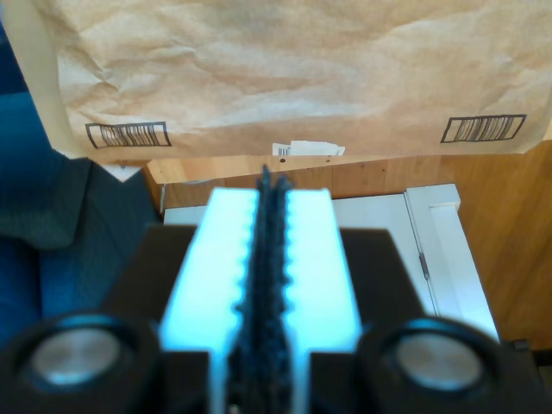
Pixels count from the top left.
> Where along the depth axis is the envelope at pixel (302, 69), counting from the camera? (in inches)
Approximately 19.3 in.
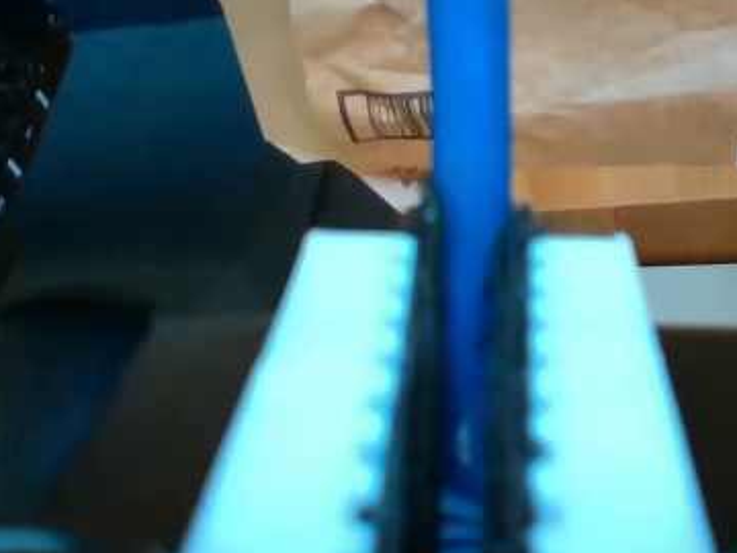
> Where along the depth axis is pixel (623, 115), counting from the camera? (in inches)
Approximately 21.4 in.
